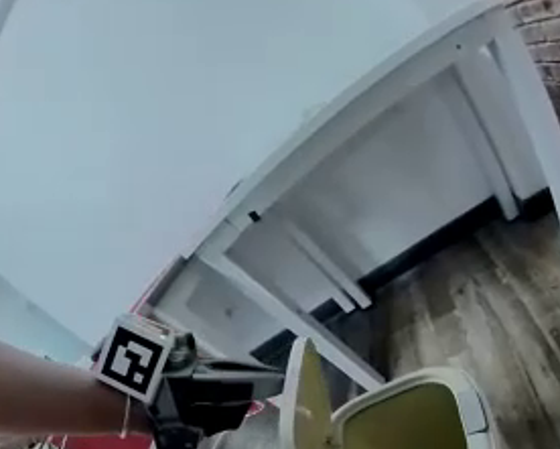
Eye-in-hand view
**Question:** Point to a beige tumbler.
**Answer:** no beige tumbler in view

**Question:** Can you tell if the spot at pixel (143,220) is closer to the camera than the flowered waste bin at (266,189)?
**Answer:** not found

**Question:** Tell me if the spot at pixel (425,372) is farther away than the spot at pixel (418,311).
**Answer:** no

**Question:** Find which of the spot at pixel (295,194) and the spot at pixel (234,372) lies farther from the camera.
**Answer:** the spot at pixel (295,194)

**Question:** Are the camera and the bin at (429,443) more than 30 centimetres apart?
**Answer:** yes

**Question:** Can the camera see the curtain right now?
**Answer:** no

